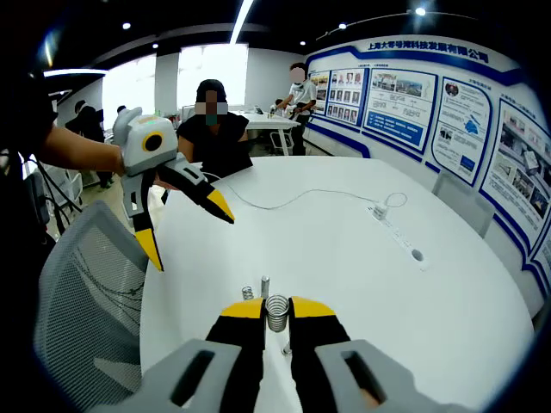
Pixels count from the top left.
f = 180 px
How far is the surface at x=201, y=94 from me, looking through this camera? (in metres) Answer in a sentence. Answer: In this image, the depth of the surface at x=201, y=94 is roughly 0.699 metres.
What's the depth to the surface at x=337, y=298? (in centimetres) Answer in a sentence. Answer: The camera is separated from the surface at x=337, y=298 by 27.1 centimetres.
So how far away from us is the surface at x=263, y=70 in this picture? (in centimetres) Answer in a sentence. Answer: From the lens, the surface at x=263, y=70 is about 352.5 centimetres away.
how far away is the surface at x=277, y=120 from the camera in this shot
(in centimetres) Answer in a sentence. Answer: The camera sees the surface at x=277, y=120 at a depth of 217.0 centimetres.
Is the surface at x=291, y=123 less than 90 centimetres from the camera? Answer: no
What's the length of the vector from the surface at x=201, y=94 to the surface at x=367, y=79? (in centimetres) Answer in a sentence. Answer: Going straight from the surface at x=201, y=94 to the surface at x=367, y=79 covers 273.0 centimetres.
